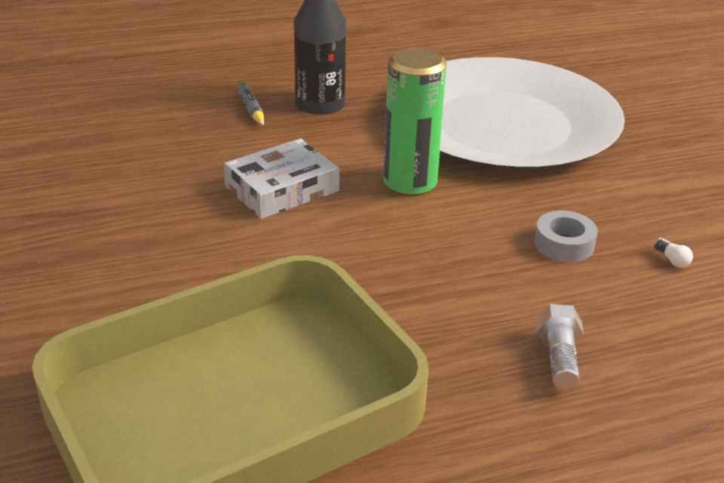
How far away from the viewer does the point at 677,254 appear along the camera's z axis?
0.827 metres

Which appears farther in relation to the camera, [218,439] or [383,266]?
[383,266]

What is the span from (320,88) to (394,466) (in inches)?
19.89

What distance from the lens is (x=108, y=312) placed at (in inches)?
30.34

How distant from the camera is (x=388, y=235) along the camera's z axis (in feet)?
2.846

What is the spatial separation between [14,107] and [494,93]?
53.7 cm

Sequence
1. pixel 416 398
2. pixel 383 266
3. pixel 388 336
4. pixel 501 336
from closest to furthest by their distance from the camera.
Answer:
pixel 416 398 < pixel 388 336 < pixel 501 336 < pixel 383 266

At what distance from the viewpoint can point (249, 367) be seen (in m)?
0.718

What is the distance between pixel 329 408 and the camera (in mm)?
684

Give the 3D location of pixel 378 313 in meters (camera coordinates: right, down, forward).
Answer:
(0.013, 0.054, 0.715)

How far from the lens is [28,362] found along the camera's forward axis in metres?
0.720

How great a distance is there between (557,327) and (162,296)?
0.321 meters

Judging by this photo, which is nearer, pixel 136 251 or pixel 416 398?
pixel 416 398

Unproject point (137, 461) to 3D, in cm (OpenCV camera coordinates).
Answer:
(-15.1, 14.8, 64.1)

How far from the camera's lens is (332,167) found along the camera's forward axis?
90.8cm

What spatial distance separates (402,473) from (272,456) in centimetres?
9.5

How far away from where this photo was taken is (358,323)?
2.450 ft

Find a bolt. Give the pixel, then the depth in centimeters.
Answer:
[561, 343], 71.5 centimeters
